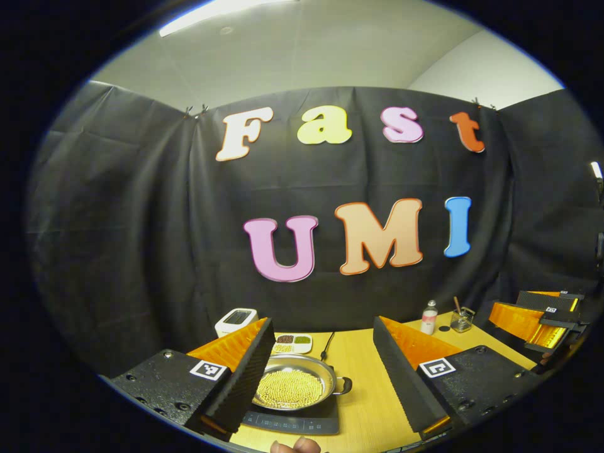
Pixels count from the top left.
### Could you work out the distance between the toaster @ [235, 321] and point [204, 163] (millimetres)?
825

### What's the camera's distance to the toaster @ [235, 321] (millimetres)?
673

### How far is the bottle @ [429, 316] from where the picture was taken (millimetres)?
574

